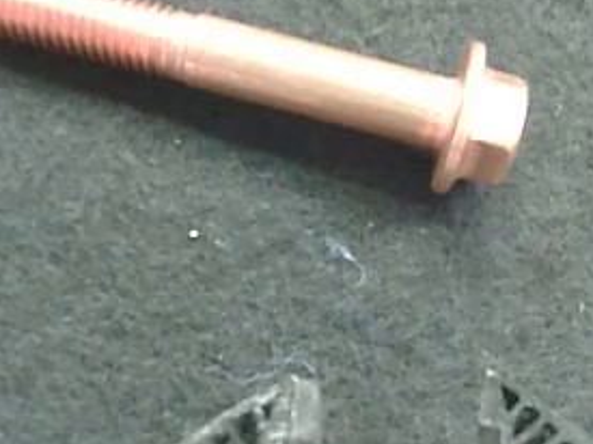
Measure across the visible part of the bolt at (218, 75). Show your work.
Real size ≈ 7.2 cm
Edge pixels: (22, 42), (521, 127)
Size in pixels = √((521 - 22)² + (127 - 42)²) = 506 px
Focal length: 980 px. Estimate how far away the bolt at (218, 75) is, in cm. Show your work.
Distance = focal length × real size / size in pixels = 980 × 7.2 / 506 = 13.9 cm
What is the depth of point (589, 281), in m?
0.153
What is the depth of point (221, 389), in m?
0.142
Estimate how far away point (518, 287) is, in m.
0.151
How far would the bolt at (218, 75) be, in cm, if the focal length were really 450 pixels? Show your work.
Distance = focal length × real size / size in pixels = 450 × 7.2 / 506 = 6.4 cm
